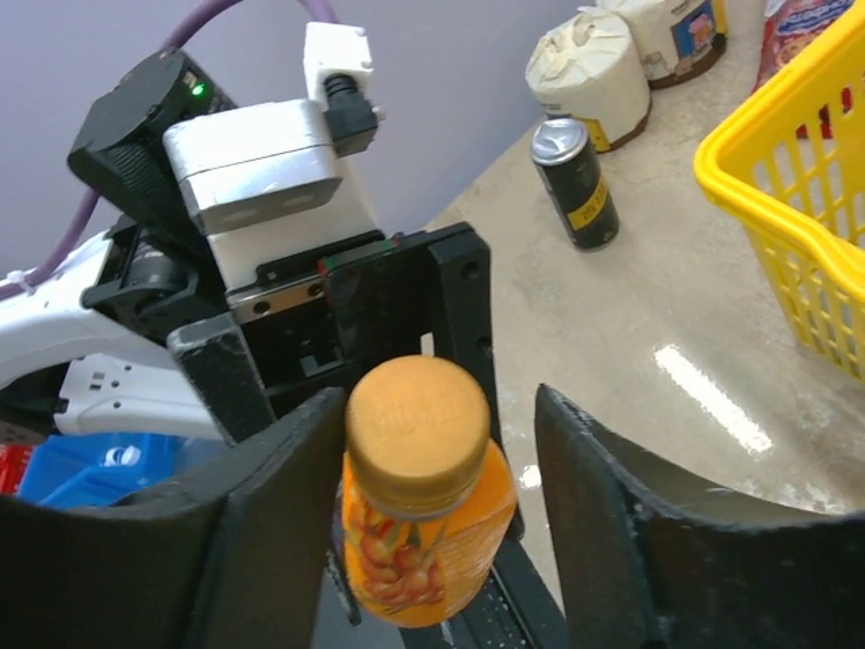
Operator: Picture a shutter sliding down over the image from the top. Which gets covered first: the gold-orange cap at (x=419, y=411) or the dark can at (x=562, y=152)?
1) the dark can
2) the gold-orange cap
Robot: 1
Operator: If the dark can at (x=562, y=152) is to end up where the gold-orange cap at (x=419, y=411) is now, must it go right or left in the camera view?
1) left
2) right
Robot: 1
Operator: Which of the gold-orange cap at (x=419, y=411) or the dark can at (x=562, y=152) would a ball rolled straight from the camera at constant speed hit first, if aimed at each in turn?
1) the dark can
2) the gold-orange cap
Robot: 2
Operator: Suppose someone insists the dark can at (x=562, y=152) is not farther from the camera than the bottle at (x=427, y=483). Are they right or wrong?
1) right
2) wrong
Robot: 2
